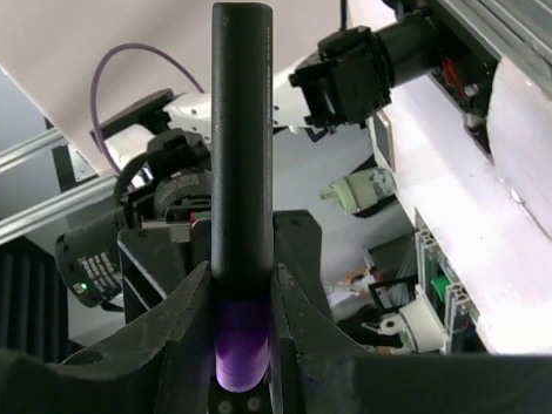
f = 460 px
For this image, determine the depth of point (x=262, y=102).
A) 0.6 in
B) 4.3 in
C) 2.2 in
D) 1.1 in
Answer: B) 4.3 in
Please report the distance between the lens and point (x=93, y=12).
A) 7.5 in
B) 13.9 in
C) 4.1 in
D) 25.6 in
Answer: D) 25.6 in
Camera-to-point (x=296, y=35) range?
A) 30.8 in
B) 53.1 in
Answer: A) 30.8 in
